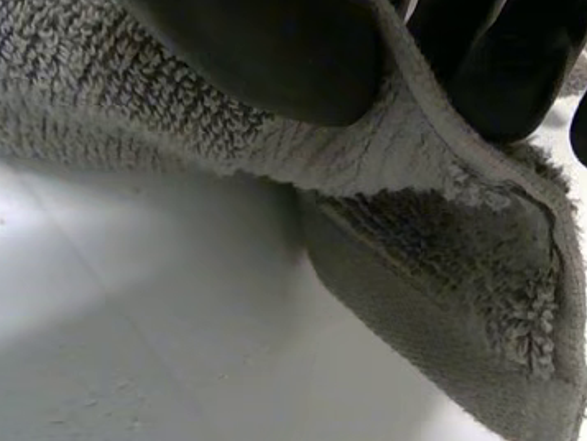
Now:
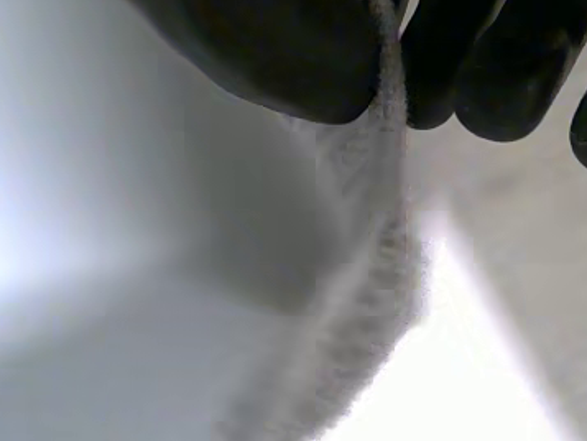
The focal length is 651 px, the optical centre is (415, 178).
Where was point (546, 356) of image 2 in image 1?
out of view
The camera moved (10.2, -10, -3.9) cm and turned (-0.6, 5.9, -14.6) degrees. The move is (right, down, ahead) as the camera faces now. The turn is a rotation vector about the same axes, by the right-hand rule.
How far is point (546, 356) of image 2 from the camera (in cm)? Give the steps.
Match in image 1: out of view, so can't triangulate
Estimated depth ~ 63.5 cm
